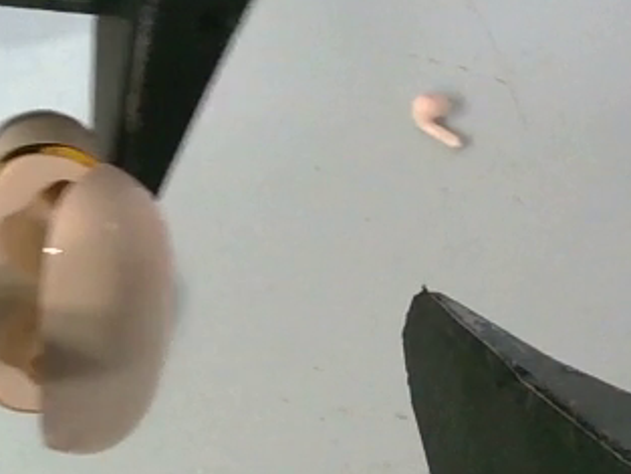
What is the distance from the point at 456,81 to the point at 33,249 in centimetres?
34.3

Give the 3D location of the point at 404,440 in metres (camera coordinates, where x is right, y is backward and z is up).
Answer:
(0.036, -0.383, -0.087)

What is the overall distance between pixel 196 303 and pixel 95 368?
0.912 feet

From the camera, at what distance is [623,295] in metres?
0.404

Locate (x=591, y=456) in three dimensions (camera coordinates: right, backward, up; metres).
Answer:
(0.026, -0.087, -0.021)

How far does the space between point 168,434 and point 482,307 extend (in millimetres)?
152

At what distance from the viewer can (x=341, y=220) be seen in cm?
42.3

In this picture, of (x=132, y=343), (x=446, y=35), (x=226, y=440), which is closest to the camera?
(x=132, y=343)

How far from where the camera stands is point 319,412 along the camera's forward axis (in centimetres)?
38.8

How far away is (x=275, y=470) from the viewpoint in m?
0.379

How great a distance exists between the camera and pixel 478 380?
0.118 metres

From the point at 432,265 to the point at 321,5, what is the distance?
0.522 feet

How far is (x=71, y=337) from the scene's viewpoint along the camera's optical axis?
0.129 meters

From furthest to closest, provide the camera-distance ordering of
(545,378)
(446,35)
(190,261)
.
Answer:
(446,35) > (190,261) > (545,378)

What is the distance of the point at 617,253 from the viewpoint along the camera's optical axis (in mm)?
412

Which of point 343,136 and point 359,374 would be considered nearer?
point 359,374

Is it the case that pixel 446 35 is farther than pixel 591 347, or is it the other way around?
pixel 446 35

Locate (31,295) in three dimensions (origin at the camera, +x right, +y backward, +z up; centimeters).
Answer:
(-4.7, -13.9, -1.0)

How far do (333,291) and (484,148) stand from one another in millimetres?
103

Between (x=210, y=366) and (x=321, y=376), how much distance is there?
0.166 ft

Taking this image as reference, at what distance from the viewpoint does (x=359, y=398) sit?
390 millimetres

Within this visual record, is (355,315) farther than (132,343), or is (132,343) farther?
(355,315)

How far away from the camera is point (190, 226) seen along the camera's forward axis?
16.74 inches
